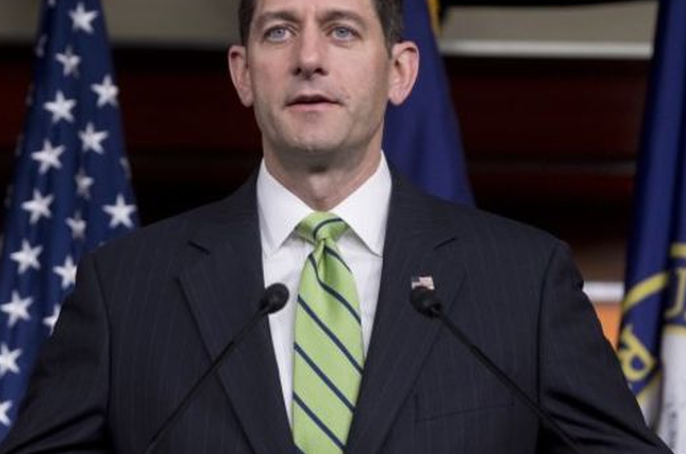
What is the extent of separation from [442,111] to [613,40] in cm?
330

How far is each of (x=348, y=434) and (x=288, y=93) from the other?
1.82 feet

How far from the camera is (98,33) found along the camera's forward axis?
854cm

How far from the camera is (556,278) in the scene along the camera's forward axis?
5191 millimetres

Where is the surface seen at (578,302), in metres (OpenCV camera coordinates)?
(0.29, 0.09, 5.20)

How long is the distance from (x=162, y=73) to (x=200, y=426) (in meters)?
5.87

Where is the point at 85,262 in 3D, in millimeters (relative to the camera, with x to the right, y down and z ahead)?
(-319, 44, 5289)

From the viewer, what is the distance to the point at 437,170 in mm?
8191

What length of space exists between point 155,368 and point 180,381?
0.07 m

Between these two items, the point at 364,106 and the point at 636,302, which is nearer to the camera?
the point at 364,106

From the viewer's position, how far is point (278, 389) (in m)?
4.77

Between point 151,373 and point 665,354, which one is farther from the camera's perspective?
point 665,354

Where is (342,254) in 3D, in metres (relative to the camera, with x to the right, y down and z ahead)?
(0.00, 0.03, 5.11)

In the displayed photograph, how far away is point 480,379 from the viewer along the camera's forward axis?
490cm

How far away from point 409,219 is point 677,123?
320 centimetres

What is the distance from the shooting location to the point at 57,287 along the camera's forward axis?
27.0ft

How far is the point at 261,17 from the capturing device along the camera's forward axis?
522cm

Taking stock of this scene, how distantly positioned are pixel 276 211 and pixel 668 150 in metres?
3.12

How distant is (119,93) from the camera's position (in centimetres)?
1053

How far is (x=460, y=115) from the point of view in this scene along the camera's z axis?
10694 mm

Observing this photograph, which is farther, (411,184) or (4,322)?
(4,322)
